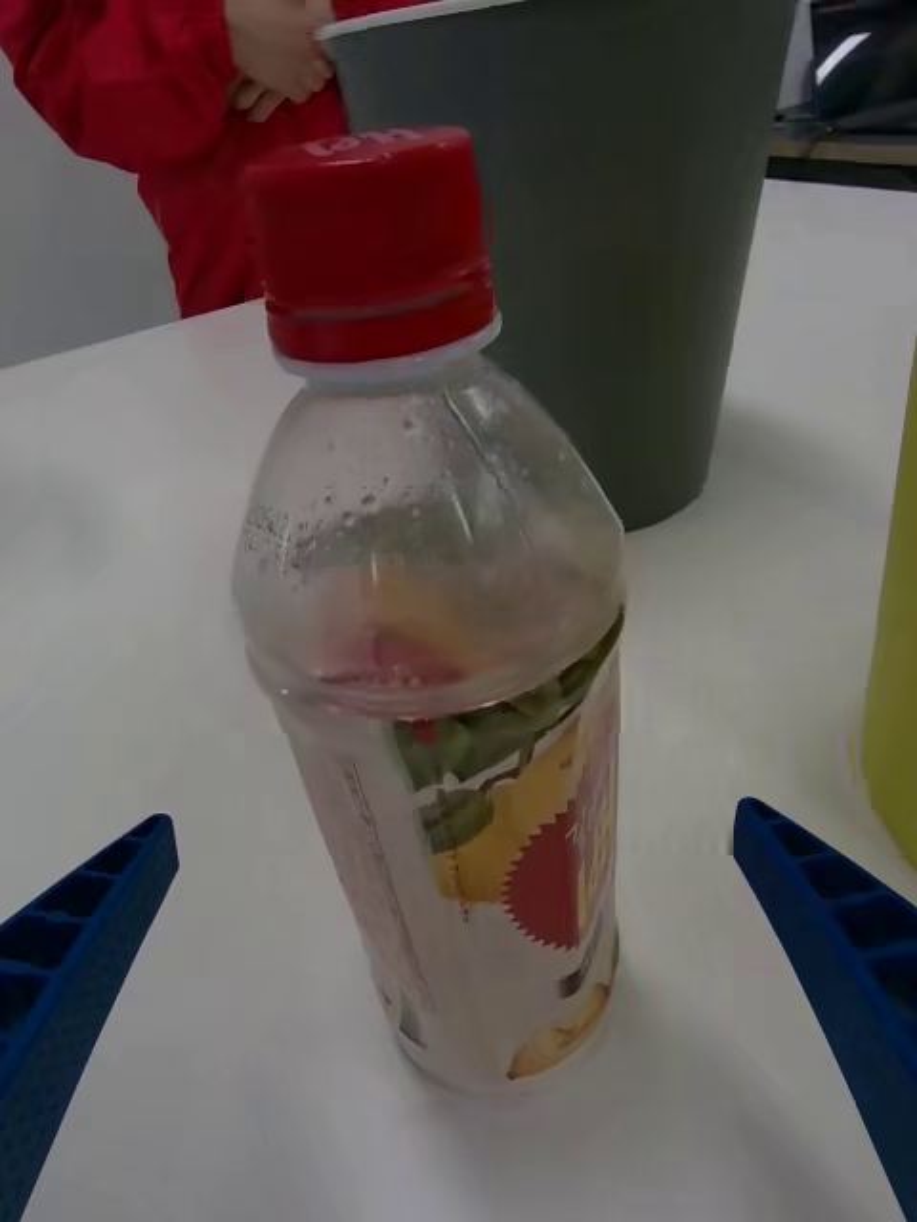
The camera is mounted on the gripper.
> The gray bin at [621, 184] should sit in the middle of the final image. Adding canvas is not allowed, only trimming: which side, right or left?
Left.
> If something struck the gray bin at [621, 184] on its left as seen in the photo, would the gray bin at [621, 184] move toward the edge or the middle of the frame?
The edge.
